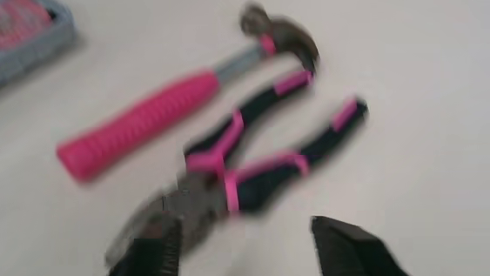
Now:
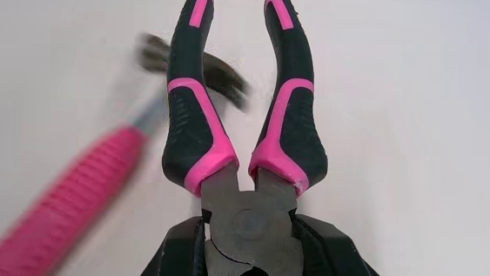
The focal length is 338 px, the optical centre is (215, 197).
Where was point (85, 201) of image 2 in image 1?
[160, 116]
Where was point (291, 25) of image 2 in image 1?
moved
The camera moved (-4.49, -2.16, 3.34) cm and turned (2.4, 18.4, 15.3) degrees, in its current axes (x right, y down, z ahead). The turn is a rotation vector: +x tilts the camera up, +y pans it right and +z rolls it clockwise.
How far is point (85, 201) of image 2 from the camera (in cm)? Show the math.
Match in image 1: (160, 116)
Lens distortion: small
Without the rotation = (160, 116) rotated by (-2.4, -18.4, -15.3) degrees = (19, 157)
Parallax in x = 19 − 85 = -66 px
Pixels from centre = 19 − 215 = -196 px
Depth = (focal length × move right − pixels from centre × move ahead) / parallax = (338 × (-4.49) − (-196) × 3.34) / (-66) = (-1517.62 − (-654.64)) / (-66) = -862.98 / (-66) = 13.1 cm
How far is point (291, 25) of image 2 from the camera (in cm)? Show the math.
Match in image 1: it moved, so can't triangulate
Estimated depth ≈ 11.6 cm
